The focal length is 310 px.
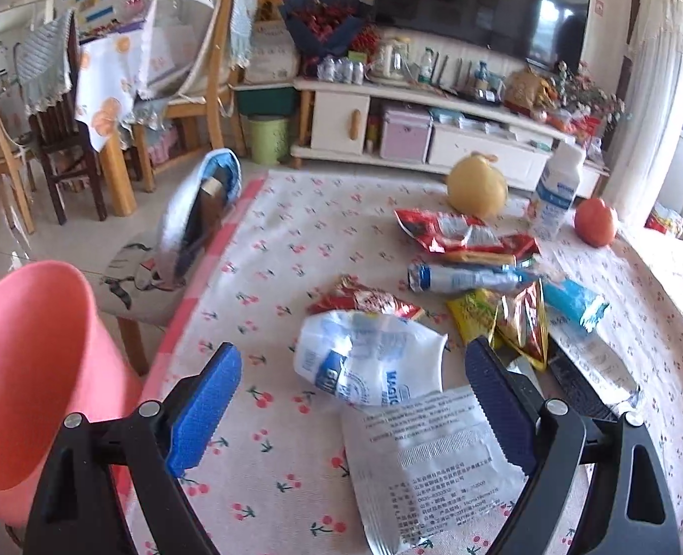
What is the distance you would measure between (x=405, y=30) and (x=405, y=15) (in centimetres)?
9.0

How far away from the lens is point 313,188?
392 mm

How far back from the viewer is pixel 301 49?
1114mm

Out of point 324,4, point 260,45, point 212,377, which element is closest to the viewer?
point 212,377

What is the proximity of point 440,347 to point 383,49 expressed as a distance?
4.406 feet

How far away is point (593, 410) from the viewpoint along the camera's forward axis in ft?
0.492

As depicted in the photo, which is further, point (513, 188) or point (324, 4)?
point (513, 188)

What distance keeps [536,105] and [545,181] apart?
53.95 inches

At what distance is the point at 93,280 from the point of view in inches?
32.65

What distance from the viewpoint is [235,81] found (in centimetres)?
120.4

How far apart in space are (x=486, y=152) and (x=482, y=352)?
1.474 meters

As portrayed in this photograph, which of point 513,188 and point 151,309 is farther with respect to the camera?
point 513,188

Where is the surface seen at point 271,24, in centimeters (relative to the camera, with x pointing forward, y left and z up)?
(107.9, 35.6, 121.5)

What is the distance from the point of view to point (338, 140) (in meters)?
1.307

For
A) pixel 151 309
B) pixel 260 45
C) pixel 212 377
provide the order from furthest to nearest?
1. pixel 260 45
2. pixel 151 309
3. pixel 212 377

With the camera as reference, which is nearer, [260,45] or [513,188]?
[260,45]

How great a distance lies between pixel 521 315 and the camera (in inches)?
8.20

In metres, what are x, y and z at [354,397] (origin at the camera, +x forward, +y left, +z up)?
(0.173, -0.007, -0.072)

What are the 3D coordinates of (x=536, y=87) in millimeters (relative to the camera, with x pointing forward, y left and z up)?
(1153, -1035, 1000)

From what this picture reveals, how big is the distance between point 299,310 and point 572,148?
0.367 m

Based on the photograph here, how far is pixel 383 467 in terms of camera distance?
144mm

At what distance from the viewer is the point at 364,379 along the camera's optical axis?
17.5 cm

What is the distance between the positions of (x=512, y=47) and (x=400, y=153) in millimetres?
921
